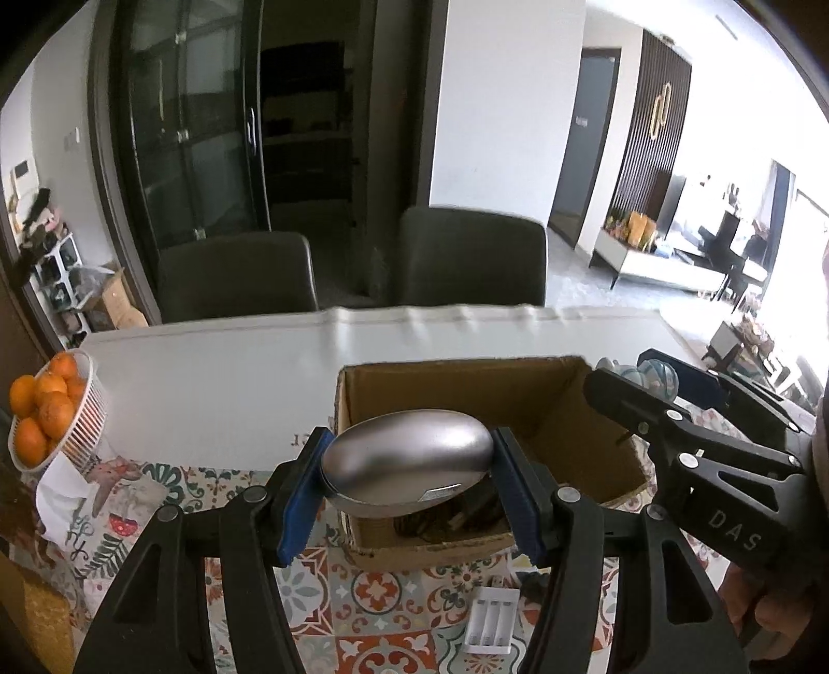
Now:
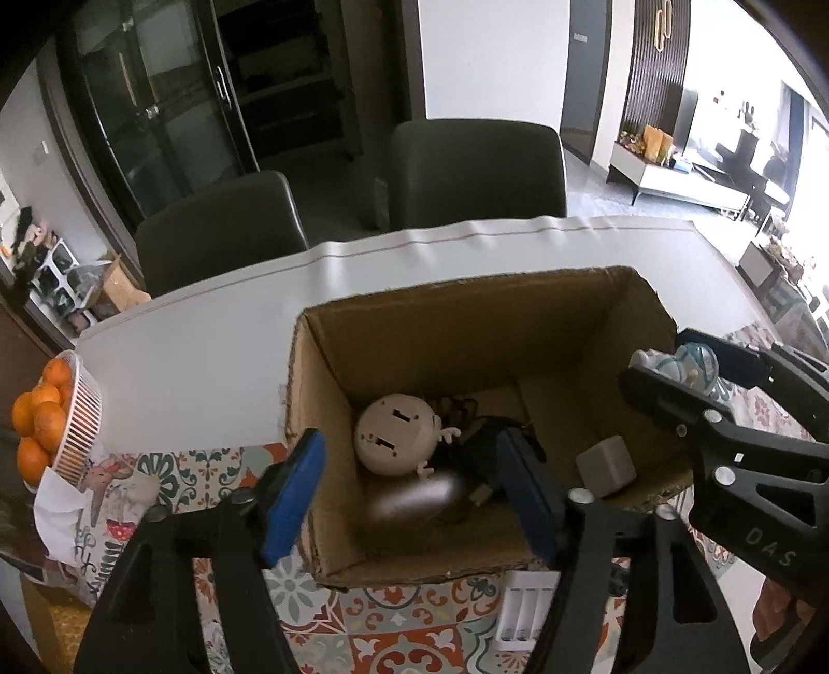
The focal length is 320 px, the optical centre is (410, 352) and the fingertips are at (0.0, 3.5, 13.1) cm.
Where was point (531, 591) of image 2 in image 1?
[494, 604]
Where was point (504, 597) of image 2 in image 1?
[472, 608]
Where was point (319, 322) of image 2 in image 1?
[354, 377]
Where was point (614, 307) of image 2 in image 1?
[567, 389]
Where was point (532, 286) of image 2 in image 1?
[504, 369]
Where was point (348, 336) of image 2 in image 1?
[372, 393]
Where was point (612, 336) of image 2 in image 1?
[566, 409]
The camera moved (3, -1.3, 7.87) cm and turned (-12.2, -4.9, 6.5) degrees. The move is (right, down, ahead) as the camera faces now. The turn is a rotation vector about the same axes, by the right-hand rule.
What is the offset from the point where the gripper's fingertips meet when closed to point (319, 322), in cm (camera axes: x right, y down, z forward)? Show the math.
Same point in image 1: (354, 377)
Lens distortion: small
Corrected for the turn = (354, 377) rotated by (12.2, 4.9, -6.5) degrees = (381, 313)
Disparity in x = 381 - 319 = 62 px
Pixels from centre = 381 - 410 = -29 px
Depth = (focal length · move right - pixels from centre · move ahead) / disparity = (320 · 3 - (-29) · 7.87) / 62 = (960 - (-228.23)) / 62 = 1188.23 / 62 = 19.2 cm
Right of the camera ≈ -5.6 cm
Down from the camera ≈ -1.9 cm
Offset = (right, down, depth) - fingertips = (-5.6, -1.9, 19.2) - (0.0, 3.5, 13.1) = (-5.6, -5.4, 6.1) cm
Between the fingers? no
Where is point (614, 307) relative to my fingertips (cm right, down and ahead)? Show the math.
Same point in image 1: (567, 389)
Lens distortion: too large to triangulate
Depth by eye ≈ 21.3 cm
Right of the camera ≈ 16.1 cm
Down from the camera ≈ -3.6 cm
Offset = (right, down, depth) - fingertips = (16.1, -3.6, 21.3) - (0.0, 3.5, 13.1) = (16.1, -7.1, 8.2) cm
Between the fingers? no
